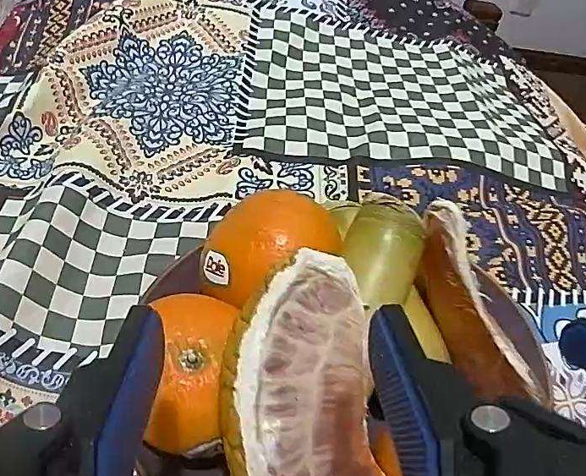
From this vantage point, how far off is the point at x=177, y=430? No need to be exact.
167 mm
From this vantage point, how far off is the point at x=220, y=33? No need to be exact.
417 mm
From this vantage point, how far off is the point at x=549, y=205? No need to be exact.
332 mm
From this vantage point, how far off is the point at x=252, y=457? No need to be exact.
147 mm
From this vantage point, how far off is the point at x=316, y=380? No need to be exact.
163 mm
